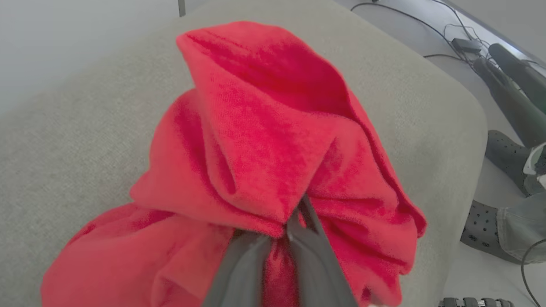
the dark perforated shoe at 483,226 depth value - 69 centimeters.
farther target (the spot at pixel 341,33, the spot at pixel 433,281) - The spot at pixel 341,33.
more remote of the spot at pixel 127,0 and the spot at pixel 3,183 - The spot at pixel 127,0.
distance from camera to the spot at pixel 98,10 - 47 centimeters.
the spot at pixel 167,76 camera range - 36 centimeters.
